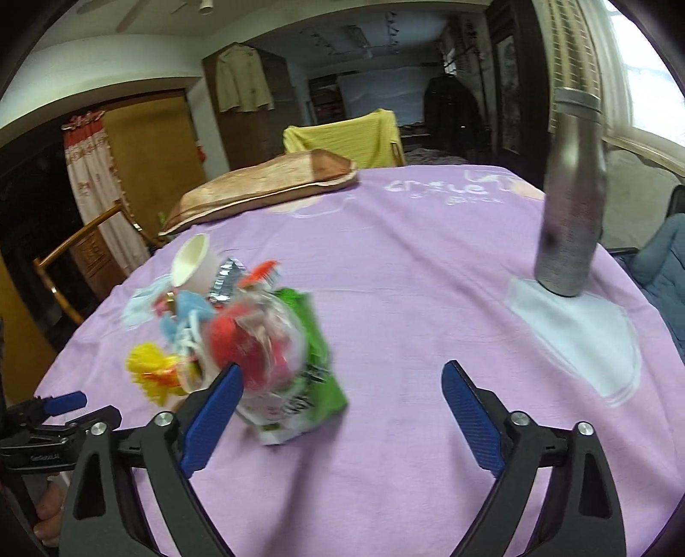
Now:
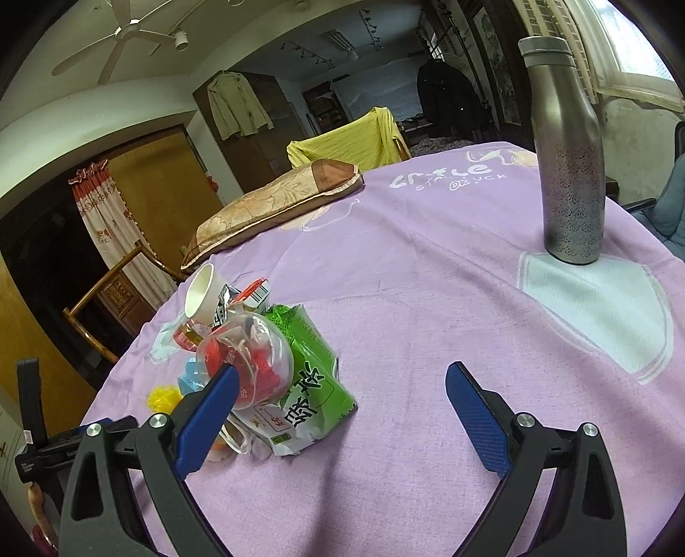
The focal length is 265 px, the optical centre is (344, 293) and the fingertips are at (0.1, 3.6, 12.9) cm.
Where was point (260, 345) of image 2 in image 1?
[280, 334]
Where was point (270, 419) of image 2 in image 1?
[266, 407]
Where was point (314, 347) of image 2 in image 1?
[316, 338]
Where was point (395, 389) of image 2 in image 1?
[391, 386]
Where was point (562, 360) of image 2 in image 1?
[543, 377]
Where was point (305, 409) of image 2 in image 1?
[302, 401]
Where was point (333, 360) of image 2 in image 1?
[328, 352]
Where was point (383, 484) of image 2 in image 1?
[379, 477]
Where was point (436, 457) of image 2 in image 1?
[430, 453]
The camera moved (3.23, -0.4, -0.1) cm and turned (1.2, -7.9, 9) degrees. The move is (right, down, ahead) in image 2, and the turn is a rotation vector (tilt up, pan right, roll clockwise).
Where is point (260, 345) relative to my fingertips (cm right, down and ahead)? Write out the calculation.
In image 1: (280, 334)
Lens distortion: small
Without the rotation = (280, 334) rotated by (-1.2, 7.9, -9) degrees = (325, 345)
Parallax in x = 325 - 260 = 65 px
Pixels from centre = 325 - 344 = -19 px
Depth = (focal length * move right - pixels from centre * move ahead) / parallax = (265 * 3.23 - (-19) * (-0.1)) / 65 = (855.95 - 1.9) / 65 = 854.05 / 65 = 13.1 cm
Right of the camera: about -4.4 cm
Down from the camera: about 2.7 cm
Offset = (right, down, depth) - fingertips = (-4.4, 2.7, 13.1) - (0.1, 3.6, 12.9) = (-4.5, -0.9, 0.2) cm
Between the fingers? maybe
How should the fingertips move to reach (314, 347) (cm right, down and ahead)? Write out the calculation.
In image 1: (316, 338)
Lens distortion: small
Without the rotation = (316, 338) rotated by (-1.2, 7.9, -9) degrees = (360, 345)
Parallax in x = 360 - 314 = 46 px
Pixels from centre = 360 - 344 = 16 px
Depth = (focal length * move right - pixels from centre * move ahead) / parallax = (265 * 3.23 - 16 * (-0.1)) / 46 = (855.95 - (-1.6)) / 46 = 857.55 / 46 = 18.6 cm
Right of the camera = (x - centre x) * depth / focal length = (314 - 344) * 18.6 / 265 = -2.1 cm
Down from the camera = (y - centre y) * depth / focal length = (347 - 293) * 18.6 / 265 = 3.8 cm
Offset = (right, down, depth) - fingertips = (-2.1, 3.8, 18.6) - (0.1, 3.6, 12.9) = (-2.2, 0.2, 5.7) cm
Between the fingers? no
